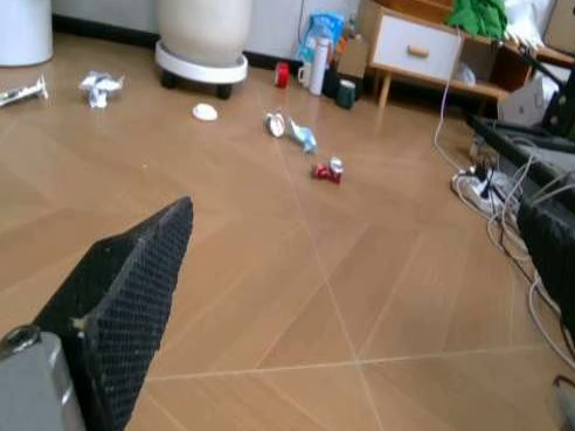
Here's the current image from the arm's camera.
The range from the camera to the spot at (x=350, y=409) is 25.7 inches.
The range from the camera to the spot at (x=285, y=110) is 66.5 inches.
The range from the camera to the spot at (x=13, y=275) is 29.1 inches.
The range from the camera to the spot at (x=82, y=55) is 66.6 inches.
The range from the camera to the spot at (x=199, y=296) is 31.0 inches.
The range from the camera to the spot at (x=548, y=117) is 69.5 inches.
